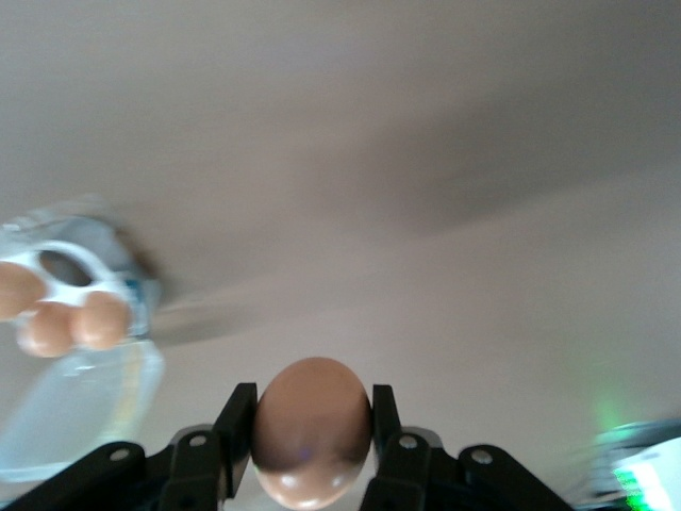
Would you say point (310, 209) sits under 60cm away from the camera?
yep
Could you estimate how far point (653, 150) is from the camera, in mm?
252
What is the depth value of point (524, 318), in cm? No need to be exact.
36
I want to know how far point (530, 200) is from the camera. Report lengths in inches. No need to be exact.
11
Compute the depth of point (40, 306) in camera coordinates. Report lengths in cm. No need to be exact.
31
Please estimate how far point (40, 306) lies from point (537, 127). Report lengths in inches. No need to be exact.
14
